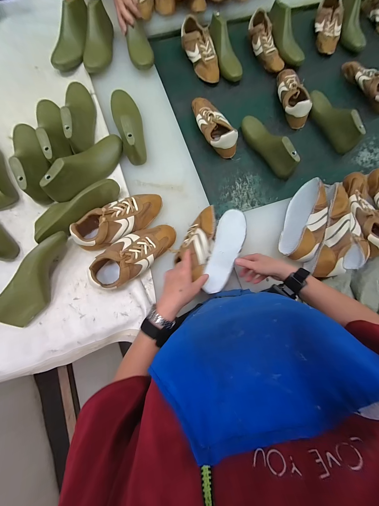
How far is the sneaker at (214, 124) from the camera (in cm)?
65.4
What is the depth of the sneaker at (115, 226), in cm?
52.0
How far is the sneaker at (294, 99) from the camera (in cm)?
69.6
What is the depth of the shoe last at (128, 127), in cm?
57.7
